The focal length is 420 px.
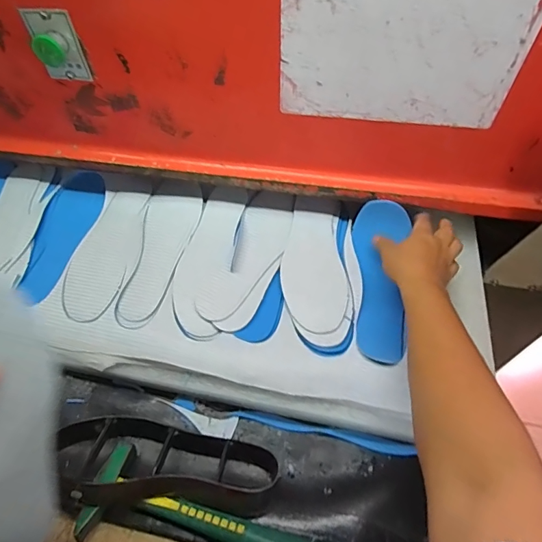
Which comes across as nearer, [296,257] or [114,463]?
[114,463]

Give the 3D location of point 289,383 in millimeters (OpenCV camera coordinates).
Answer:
(21, 134, 523)

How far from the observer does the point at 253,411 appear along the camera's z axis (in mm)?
547

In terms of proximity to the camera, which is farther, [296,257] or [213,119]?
[296,257]

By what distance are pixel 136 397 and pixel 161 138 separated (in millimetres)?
357

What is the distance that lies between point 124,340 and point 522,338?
0.761 m

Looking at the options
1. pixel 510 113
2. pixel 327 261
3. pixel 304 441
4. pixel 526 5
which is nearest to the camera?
pixel 526 5

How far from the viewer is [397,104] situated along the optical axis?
0.481 m

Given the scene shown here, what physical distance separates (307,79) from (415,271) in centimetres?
25.7

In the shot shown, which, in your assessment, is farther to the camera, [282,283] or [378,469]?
[282,283]

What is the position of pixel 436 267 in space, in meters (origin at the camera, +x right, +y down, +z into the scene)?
(0.195, -0.006, 0.510)

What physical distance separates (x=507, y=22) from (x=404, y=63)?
3.76 inches

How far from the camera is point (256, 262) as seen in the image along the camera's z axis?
599 mm

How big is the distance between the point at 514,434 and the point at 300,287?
29.6 cm

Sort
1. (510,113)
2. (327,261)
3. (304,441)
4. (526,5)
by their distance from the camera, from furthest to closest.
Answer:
(327,261), (304,441), (510,113), (526,5)

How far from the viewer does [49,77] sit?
525mm

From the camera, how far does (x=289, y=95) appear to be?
492 millimetres

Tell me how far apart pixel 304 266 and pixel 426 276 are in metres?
0.169

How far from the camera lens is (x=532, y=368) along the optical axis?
5.657 ft

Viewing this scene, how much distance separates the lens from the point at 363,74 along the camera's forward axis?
17.99 inches

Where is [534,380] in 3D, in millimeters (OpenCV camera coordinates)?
(1007, 412, 1714)

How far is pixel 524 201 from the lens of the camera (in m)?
0.562

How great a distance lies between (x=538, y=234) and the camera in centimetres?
54.5
